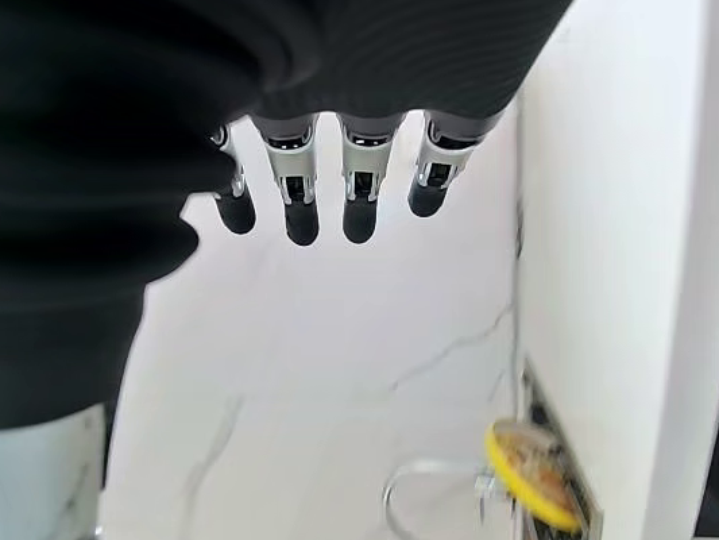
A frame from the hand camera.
depth to the surface at <298, 130> (m)	0.121
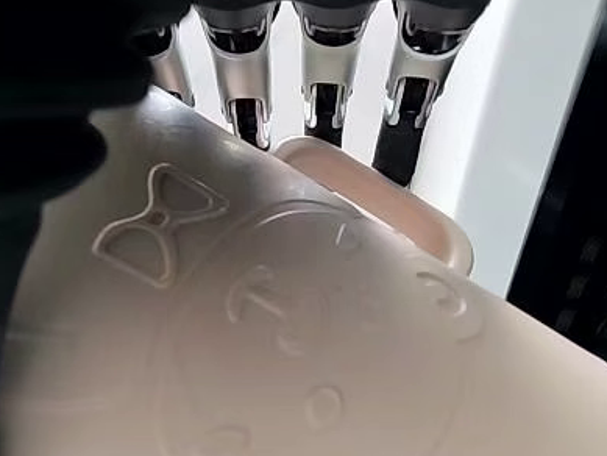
depth to the surface at <517, 21> (m)	0.215
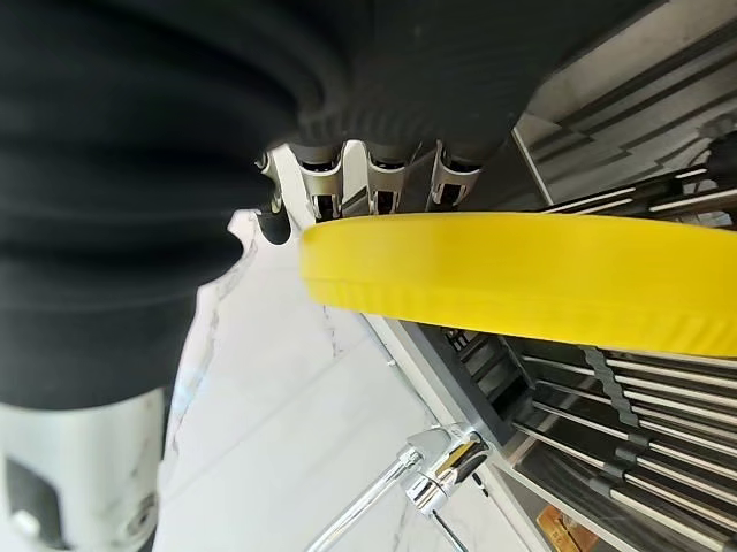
depth to the surface at <704, 243> (m)	0.066
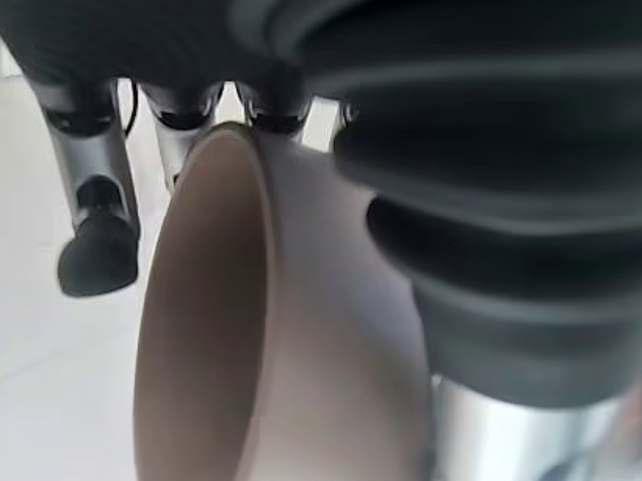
depth to the surface at <613, 227> (m)	0.055
